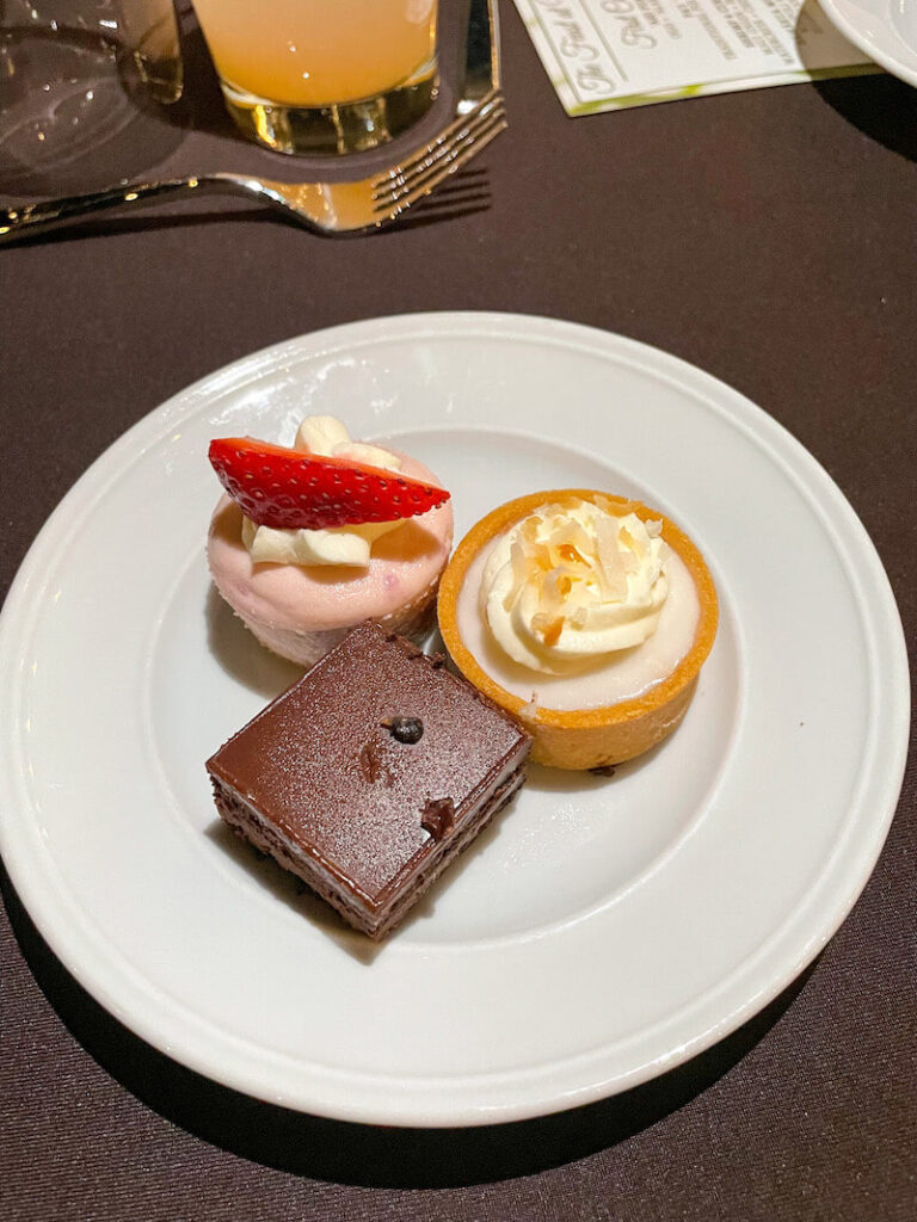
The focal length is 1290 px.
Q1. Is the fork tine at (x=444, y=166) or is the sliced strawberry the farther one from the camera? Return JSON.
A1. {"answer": "fork tine"}

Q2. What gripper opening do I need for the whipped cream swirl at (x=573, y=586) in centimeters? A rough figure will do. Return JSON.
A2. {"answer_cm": 3}

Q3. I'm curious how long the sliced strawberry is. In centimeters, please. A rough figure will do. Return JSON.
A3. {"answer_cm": 4}

